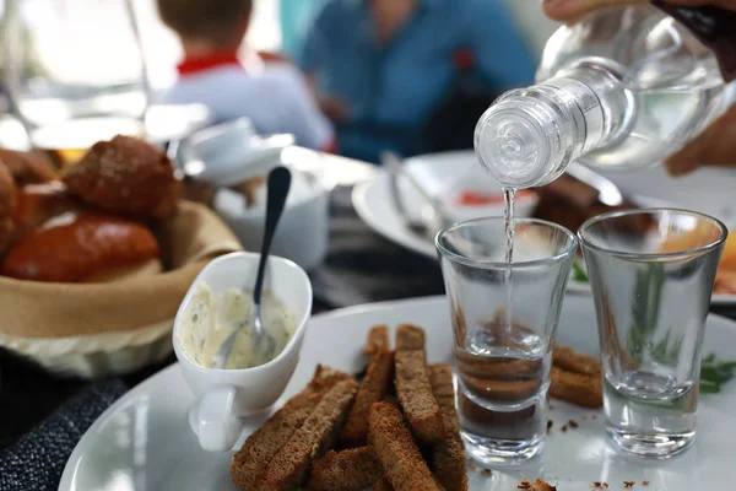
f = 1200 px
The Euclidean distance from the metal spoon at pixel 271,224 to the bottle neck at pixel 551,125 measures 18.6 cm.
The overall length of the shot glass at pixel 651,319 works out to 10.3 cm.
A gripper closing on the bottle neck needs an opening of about 3.3 cm.
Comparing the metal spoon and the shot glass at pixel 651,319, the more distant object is the metal spoon.
